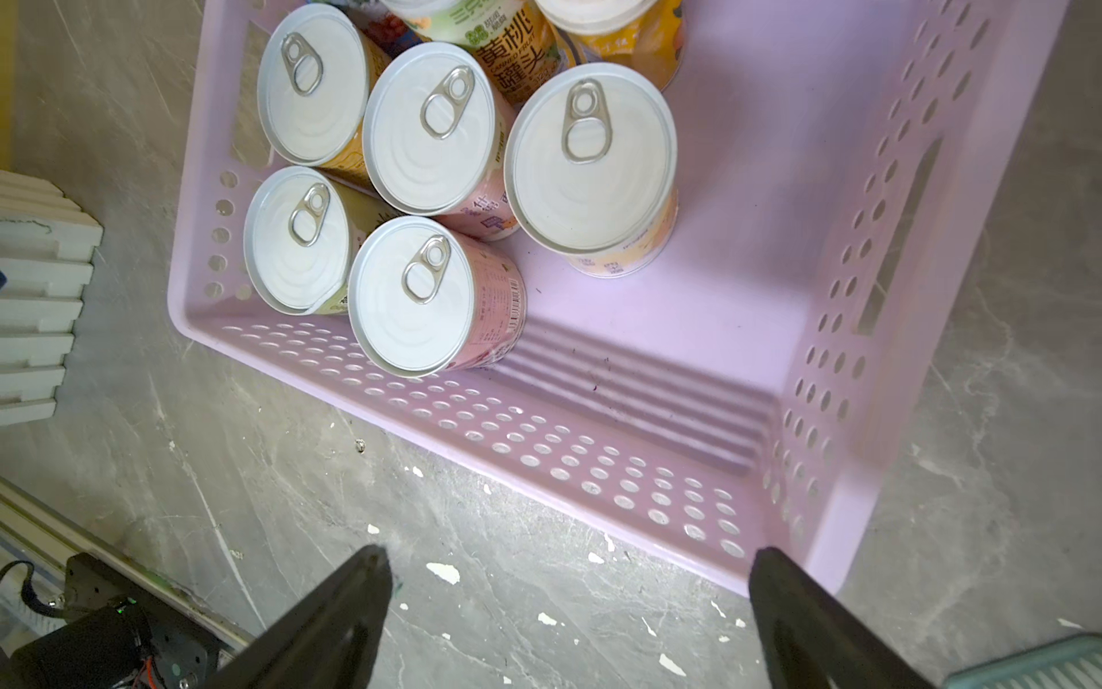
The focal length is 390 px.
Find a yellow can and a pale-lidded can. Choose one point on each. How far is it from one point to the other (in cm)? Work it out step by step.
Yellow can: pixel (625, 32), depth ~ 16.0 cm
Pale-lidded can: pixel (591, 151), depth ~ 16.7 cm
Offset in the image plane ~ 4.5 cm
Depth offset = 16.7 - 16.0 = 0.7 cm
Distance = sqrt(offset in the image plane**2 + depth offset**2) = sqrt(4.5**2 + 0.7**2) = 4.6 cm
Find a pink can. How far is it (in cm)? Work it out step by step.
Location: (438, 300)
Edges: (401, 376), (465, 236)
Size in the image = sqrt((465 - 401)**2 + (376 - 236)**2) = 154 px
True size ~ 7.5 cm
Distance = focal length * true size / size in the image = 390 * 7.5 / 154 = 19.0 cm
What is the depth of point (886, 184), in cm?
16.6
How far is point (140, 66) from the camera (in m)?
0.334
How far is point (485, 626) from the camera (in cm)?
26.7
